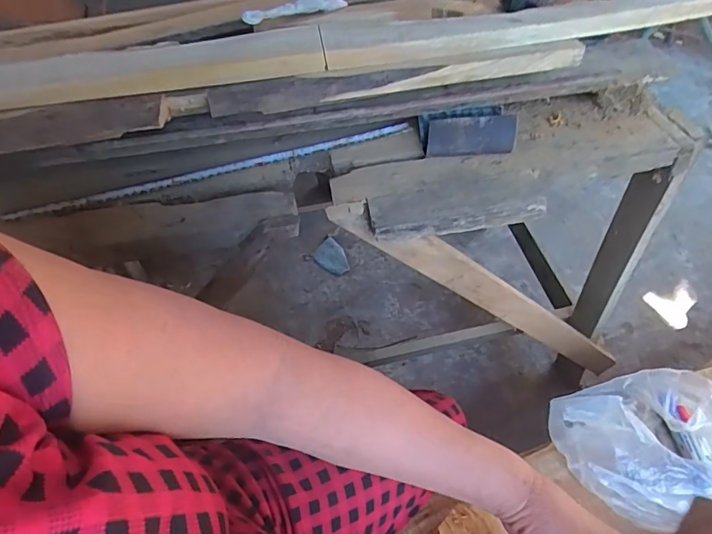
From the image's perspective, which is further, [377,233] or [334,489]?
[377,233]

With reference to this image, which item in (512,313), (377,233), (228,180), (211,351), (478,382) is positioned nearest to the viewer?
(211,351)

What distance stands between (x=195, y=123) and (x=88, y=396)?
0.38 metres

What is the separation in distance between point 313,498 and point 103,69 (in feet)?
1.58

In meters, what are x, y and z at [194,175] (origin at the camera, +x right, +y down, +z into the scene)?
(-0.197, -0.112, 0.565)

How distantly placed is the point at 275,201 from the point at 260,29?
18.3 centimetres

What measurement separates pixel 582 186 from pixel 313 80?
1310 millimetres

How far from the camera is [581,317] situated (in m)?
0.86

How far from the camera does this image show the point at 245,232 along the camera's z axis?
0.51 meters

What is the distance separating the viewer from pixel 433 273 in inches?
24.14

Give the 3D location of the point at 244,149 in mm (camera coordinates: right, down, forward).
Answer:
(-138, -146, 577)

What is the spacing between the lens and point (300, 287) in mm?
1249

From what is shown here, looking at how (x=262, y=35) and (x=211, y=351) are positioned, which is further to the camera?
(x=262, y=35)

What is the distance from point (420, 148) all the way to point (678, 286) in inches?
39.75

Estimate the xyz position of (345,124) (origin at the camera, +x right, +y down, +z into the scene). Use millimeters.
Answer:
(-12, -165, 538)

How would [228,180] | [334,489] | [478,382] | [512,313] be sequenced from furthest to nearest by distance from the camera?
[478,382]
[512,313]
[228,180]
[334,489]

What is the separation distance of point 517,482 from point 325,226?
1084 mm

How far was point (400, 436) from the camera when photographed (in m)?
0.31

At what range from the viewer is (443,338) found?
921 millimetres

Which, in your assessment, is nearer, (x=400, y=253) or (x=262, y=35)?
(x=262, y=35)

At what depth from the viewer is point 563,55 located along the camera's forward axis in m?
0.48

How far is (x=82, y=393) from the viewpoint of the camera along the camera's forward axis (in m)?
0.20

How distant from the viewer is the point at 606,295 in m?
0.79
